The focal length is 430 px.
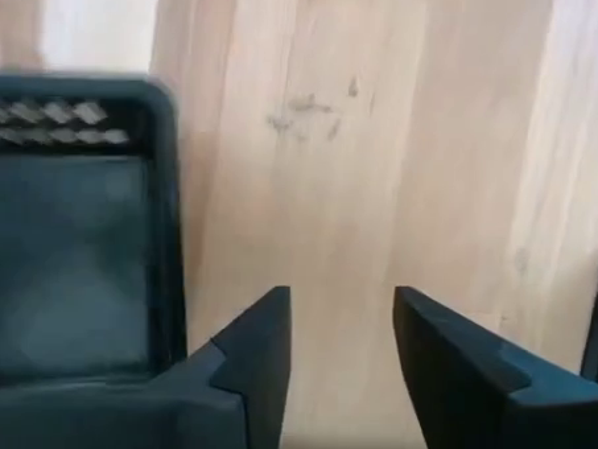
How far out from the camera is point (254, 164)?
15.7cm

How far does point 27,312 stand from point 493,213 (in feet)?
0.593

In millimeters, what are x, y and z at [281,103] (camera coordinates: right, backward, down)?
(-6, -156, -44)

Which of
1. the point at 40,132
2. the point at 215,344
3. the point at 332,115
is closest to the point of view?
the point at 215,344

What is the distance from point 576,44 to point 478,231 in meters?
0.084

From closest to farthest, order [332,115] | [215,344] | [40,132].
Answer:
1. [215,344]
2. [40,132]
3. [332,115]

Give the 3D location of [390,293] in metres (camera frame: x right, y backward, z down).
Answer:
(0.036, -0.169, 0.028)

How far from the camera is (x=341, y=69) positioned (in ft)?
0.518

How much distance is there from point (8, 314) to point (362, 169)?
0.139 metres

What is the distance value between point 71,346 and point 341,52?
146mm

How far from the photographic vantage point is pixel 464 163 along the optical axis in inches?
6.62

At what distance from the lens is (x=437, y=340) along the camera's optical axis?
76 millimetres

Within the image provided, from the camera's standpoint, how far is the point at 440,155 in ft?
0.547

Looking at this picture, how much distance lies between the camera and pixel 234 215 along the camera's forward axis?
0.519 feet

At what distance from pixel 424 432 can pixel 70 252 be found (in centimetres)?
13.1

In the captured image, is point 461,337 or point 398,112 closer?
point 461,337

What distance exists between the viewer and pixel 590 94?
0.566ft

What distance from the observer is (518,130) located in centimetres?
17.0

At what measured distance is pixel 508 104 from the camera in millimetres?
168

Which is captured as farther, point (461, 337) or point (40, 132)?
point (40, 132)

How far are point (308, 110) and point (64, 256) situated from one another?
0.103 meters

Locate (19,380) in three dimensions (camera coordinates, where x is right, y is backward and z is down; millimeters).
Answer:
(-102, -153, 57)

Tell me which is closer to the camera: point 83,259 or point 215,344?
point 215,344
